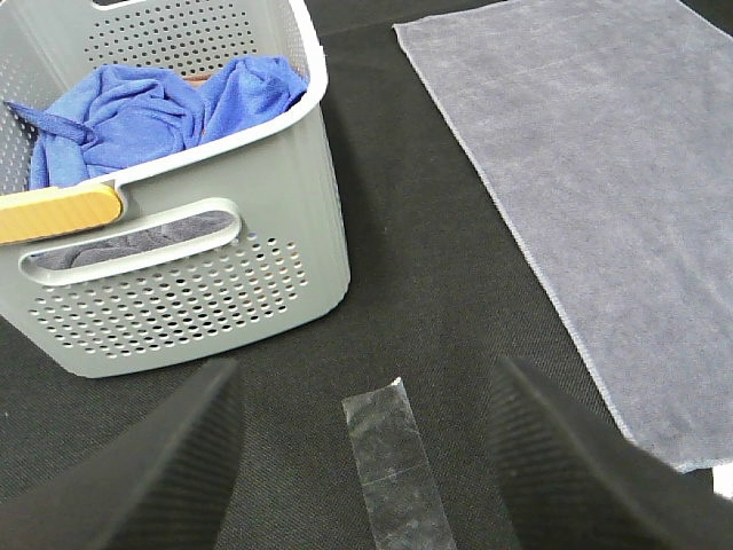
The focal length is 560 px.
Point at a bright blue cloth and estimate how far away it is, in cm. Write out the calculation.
Location: (150, 109)
Opposite edges: (34, 141), (288, 64)
Apparent size = sqrt((288 - 34)^2 + (141 - 64)^2) = 265 px
Real size: about 23.5 cm
Depth = focal length * real size / apparent size = 560 * 23.5 / 265 = 49.7 cm
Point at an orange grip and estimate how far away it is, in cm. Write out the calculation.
Location: (57, 211)
Opposite edges: (56, 188), (63, 235)
Apparent size = sqrt((63 - 56)^2 + (235 - 188)^2) = 48 px
Real size: about 2.5 cm
Depth = focal length * real size / apparent size = 560 * 2.5 / 48 = 29.2 cm
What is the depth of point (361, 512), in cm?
34.4
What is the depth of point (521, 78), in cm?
61.3
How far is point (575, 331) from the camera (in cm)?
40.5
